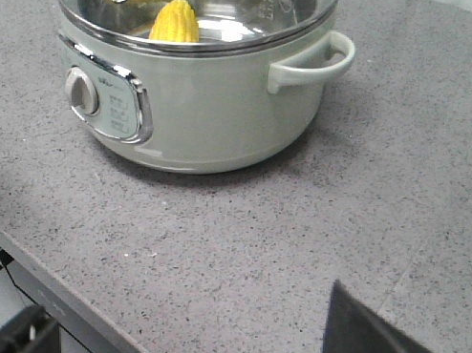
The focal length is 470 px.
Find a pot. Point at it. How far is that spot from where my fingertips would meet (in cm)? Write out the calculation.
Where the fingertips would meet: pixel (192, 335), depth ~ 11.7 cm
Pot: pixel (212, 105), depth ~ 35.4 cm
Ahead = object depth - fingertip depth = 35.4 - 11.7 = 23.7 cm
Right of the fingertips ~ 2.1 cm
Down from the fingertips ~ -10.8 cm
Straight-line distance = sqrt(ahead**2 + right**2 + down**2) = sqrt(23.7**2 + 2.1**2 + (-10.8)**2) = 26.1 cm
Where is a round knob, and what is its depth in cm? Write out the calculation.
Position in the image: (80, 89)
Edge pixels: (71, 67), (89, 113)
Size in pixels = sqrt((89 - 71)**2 + (113 - 67)**2) = 49 px
Real size ~ 3.8 cm
Depth = focal length * real size / size in pixels = 470 * 3.8 / 49 = 36.4 cm
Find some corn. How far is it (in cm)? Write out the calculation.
Position in the image: (176, 24)
Edge pixels: (156, 20), (196, 20)
Size in pixels = 196 - 156 = 40 px
Real size ~ 3.8 cm
Depth = focal length * real size / size in pixels = 470 * 3.8 / 40 = 44.6 cm
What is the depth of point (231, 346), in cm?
32.7
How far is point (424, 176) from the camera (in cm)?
43.4
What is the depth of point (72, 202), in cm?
41.8
